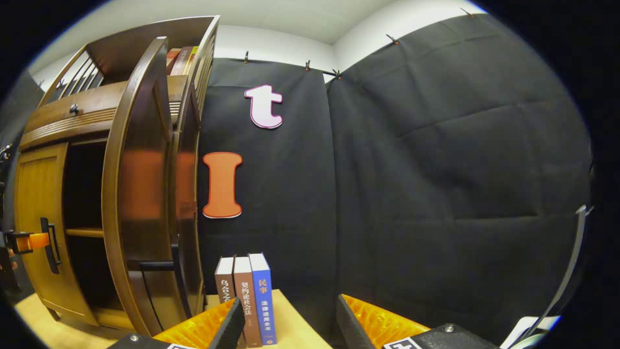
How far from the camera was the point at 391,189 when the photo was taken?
32.13 inches

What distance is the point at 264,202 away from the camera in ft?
3.042

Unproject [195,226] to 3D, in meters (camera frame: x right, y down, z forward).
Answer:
(-0.417, 0.206, 0.651)

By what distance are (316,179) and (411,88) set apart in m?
0.684

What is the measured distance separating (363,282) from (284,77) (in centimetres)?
132.4

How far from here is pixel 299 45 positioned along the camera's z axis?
204.9 cm

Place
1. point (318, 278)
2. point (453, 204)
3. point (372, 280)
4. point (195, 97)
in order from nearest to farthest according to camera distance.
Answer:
point (195, 97), point (453, 204), point (372, 280), point (318, 278)

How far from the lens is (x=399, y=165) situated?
799 mm

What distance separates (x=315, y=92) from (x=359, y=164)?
582mm

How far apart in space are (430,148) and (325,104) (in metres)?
0.704

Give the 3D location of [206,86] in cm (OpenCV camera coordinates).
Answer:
(-47.6, -51.1, 84.5)

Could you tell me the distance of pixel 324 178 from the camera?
1.062m

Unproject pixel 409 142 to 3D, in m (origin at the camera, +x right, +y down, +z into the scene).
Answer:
(0.402, -0.154, 0.769)

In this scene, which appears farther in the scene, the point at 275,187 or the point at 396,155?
the point at 275,187

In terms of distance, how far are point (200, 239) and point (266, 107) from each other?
81.4 centimetres

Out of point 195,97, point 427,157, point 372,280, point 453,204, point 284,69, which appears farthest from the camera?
point 284,69

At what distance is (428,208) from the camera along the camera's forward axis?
0.659 meters

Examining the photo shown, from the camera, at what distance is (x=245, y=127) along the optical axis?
96.7 centimetres

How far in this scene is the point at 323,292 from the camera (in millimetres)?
936

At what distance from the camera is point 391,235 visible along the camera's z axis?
0.771m

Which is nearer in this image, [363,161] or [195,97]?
[195,97]

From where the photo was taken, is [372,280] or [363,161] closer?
[372,280]

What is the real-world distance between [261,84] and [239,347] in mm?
1318
